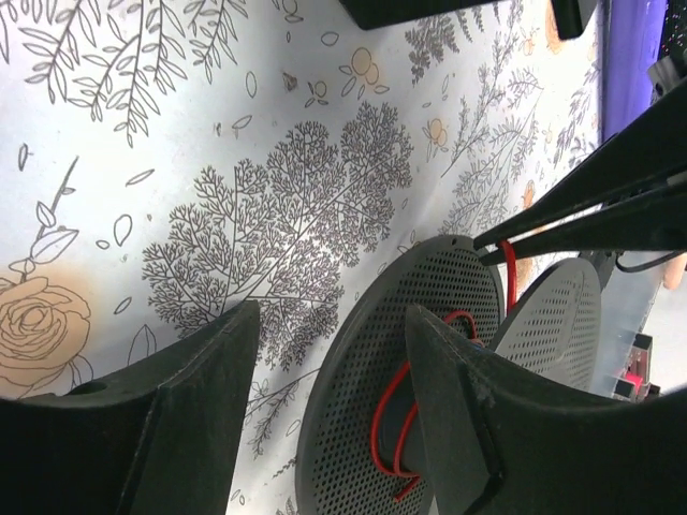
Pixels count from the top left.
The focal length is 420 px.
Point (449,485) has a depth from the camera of 3.6 inches.
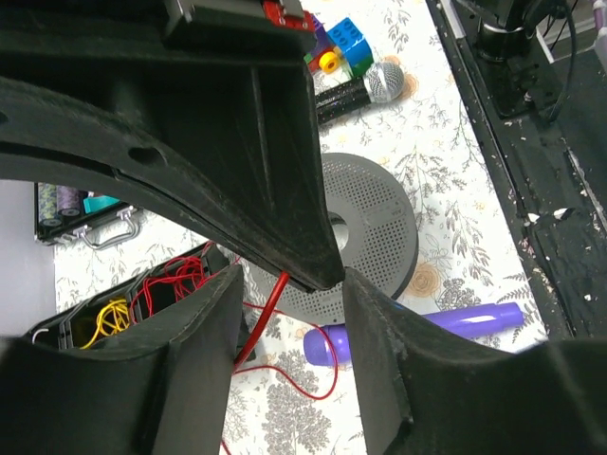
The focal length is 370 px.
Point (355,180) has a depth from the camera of 16.7 inches.
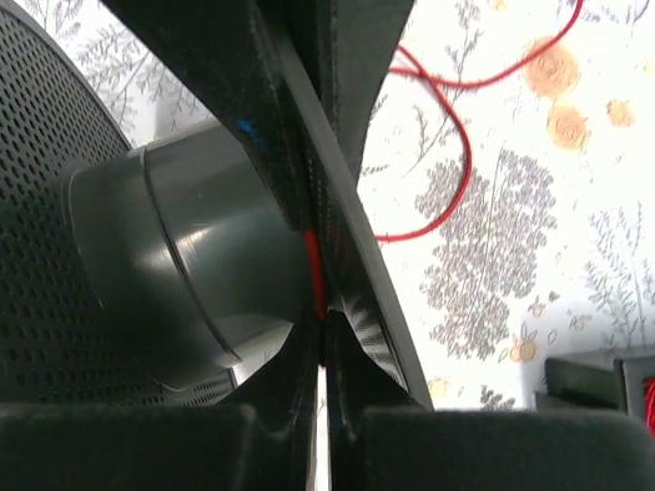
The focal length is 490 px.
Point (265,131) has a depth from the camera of 3.2 inches.
